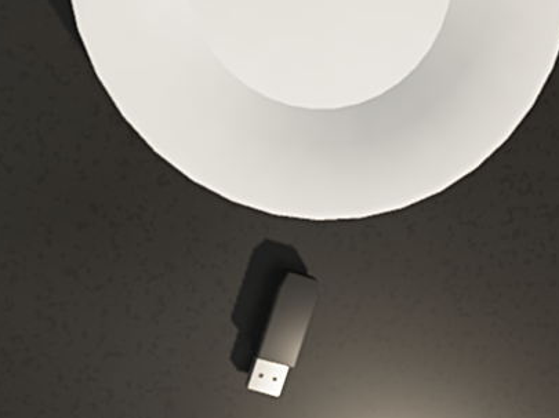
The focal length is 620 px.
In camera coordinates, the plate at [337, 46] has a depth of 218mm.
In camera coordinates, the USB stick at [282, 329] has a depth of 221mm.
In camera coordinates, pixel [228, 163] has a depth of 202mm.
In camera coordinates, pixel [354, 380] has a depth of 241mm.
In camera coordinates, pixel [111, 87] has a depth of 187mm.
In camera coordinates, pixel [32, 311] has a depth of 209mm.
